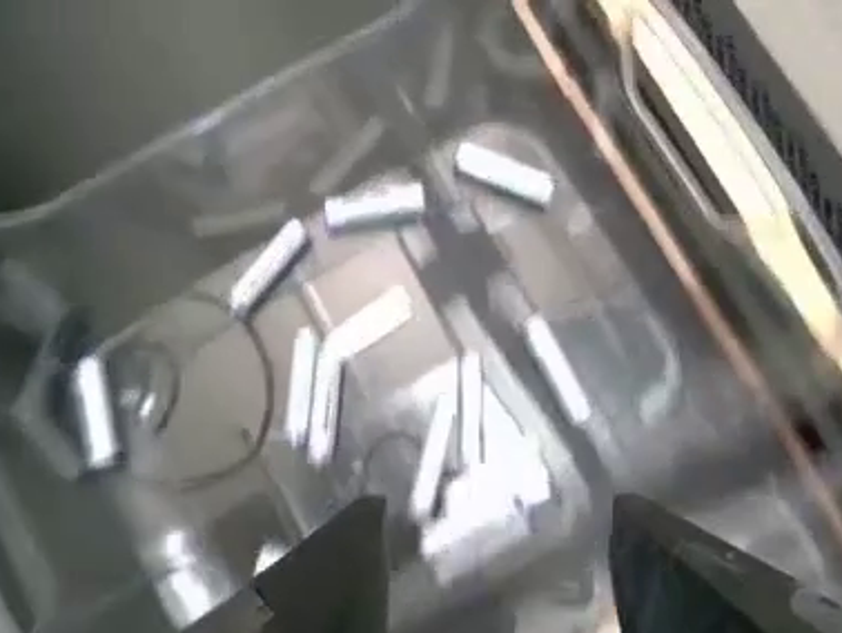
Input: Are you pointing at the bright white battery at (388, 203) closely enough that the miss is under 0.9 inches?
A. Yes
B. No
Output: B
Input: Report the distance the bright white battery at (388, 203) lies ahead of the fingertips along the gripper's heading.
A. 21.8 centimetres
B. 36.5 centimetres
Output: A
